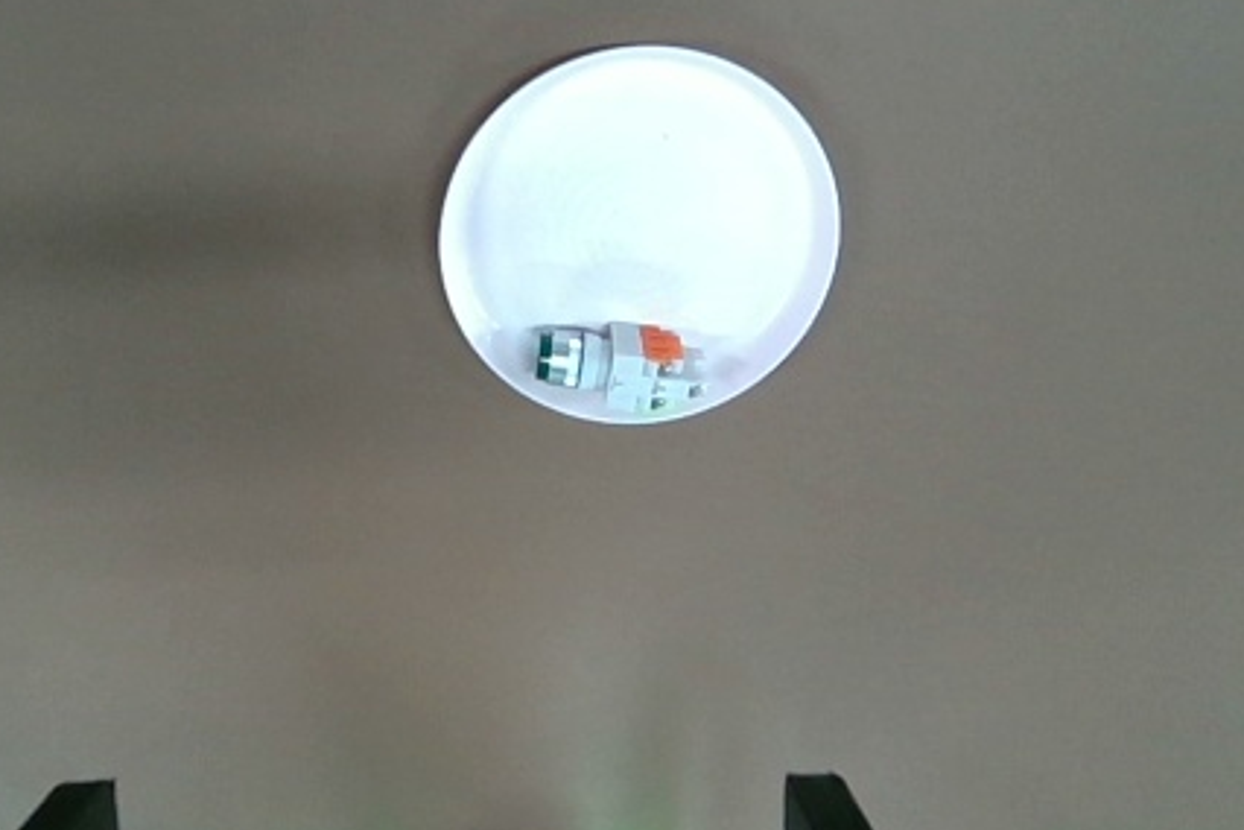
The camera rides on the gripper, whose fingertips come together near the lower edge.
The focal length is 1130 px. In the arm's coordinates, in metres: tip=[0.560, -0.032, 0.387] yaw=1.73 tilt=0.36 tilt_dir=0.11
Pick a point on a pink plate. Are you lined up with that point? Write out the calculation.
Pink plate: at (638, 194)
Going straight down, the gripper lands at: (505, 130)
Error right in the image ≈ 0.061 m
Error up in the image ≈ -0.033 m
Image right, in the arm's axes = (cos(yaw), sin(yaw)) = (cos(1.73), sin(1.73)) = (-0.159, 0.987)
Image up, in the arm's axes = (-sin(yaw), cos(yaw)) = (-0.987, -0.159)
Move = error right × image right + error up × image up = 0.061 × (-0.159, 0.987) + (-0.033) × (-0.987, -0.159) = (0.023, 0.065) m
Goal = tip + move = (0.560, -0.032) + (0.023, 0.065) = (0.583, 0.033) m
Length of the move = √(0.023² + 0.065²) = 0.069 m
Lined up (within 0.02 m)? 0.069 ≥ 0.02, so no
